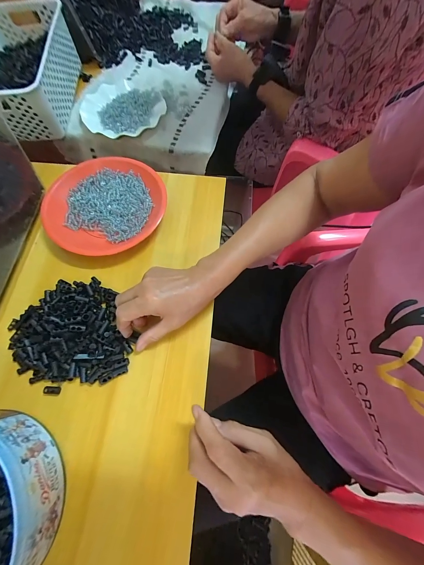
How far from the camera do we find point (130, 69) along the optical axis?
634 mm

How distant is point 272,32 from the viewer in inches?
23.23

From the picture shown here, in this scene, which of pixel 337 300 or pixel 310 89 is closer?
pixel 337 300

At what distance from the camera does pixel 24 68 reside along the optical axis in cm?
52.2

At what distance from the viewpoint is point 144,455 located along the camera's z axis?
302 millimetres

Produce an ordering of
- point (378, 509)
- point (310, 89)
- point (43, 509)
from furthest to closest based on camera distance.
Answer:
point (310, 89) → point (378, 509) → point (43, 509)

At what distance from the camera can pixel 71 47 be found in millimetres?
569

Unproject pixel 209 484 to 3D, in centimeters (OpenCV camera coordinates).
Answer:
(-0.3, 18.5, 21.8)

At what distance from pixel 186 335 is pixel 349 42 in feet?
1.631

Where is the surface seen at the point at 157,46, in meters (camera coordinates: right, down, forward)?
(-0.151, -0.652, 0.660)

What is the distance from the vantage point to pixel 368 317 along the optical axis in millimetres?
208

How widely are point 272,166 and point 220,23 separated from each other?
357 mm

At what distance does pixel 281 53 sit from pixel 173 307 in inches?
28.62

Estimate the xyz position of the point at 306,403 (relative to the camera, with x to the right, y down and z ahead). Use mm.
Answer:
(136, 174, 344)

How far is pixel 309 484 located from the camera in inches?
9.73

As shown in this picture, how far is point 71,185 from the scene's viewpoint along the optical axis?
0.417m

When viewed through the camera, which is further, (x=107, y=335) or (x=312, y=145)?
(x=312, y=145)

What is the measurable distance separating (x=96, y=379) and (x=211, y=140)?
519 millimetres

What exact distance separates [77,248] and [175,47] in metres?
0.657

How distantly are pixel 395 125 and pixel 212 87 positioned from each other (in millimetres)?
526

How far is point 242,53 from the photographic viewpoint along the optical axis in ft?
1.759

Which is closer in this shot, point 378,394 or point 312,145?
point 378,394

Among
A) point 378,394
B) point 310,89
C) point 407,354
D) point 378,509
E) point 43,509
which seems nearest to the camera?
point 407,354
